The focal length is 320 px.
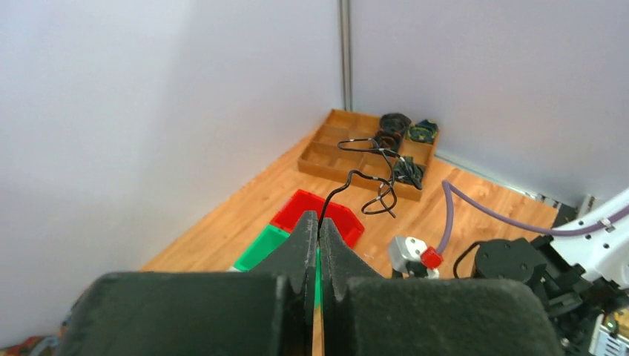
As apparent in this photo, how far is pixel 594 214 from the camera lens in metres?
0.372

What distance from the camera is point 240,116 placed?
80.3 centimetres

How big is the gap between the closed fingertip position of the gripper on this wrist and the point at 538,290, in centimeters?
34.4

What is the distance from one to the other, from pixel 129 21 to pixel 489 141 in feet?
2.854

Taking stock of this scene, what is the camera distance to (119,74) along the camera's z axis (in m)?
0.555

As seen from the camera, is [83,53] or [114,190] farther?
[114,190]

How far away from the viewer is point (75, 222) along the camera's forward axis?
0.602 meters

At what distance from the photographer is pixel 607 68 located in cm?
62.5

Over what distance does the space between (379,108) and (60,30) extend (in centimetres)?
82.4

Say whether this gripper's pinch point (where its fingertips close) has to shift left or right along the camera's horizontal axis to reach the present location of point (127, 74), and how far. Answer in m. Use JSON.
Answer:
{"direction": "left", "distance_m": 0.342}

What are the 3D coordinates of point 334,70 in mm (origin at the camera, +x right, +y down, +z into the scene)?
(44, -352, 1012)

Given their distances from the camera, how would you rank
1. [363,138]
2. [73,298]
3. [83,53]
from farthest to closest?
[363,138], [73,298], [83,53]

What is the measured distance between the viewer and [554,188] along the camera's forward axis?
0.834 m

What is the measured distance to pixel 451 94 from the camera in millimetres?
863

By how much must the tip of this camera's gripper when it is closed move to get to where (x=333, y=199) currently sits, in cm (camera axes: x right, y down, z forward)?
(3.6, 3.1, 70.0)

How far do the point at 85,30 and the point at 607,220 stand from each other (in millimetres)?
757

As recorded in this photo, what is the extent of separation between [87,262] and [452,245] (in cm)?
78.3

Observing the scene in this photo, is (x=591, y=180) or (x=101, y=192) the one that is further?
(x=591, y=180)

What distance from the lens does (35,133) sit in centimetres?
49.9

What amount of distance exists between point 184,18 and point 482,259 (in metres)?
0.637

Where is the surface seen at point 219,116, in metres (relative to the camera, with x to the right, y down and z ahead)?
(-0.237, -0.154, 0.756)

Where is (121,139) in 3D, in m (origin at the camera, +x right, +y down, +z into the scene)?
(-0.378, -0.080, 0.604)

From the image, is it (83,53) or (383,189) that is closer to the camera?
(83,53)

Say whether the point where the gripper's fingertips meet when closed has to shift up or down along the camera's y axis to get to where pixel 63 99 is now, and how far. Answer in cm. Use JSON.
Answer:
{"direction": "up", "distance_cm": 15.1}

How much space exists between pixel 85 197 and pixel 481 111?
36.38 inches

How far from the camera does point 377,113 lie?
3.518 ft

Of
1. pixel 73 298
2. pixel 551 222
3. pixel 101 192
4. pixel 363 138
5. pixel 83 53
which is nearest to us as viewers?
pixel 83 53
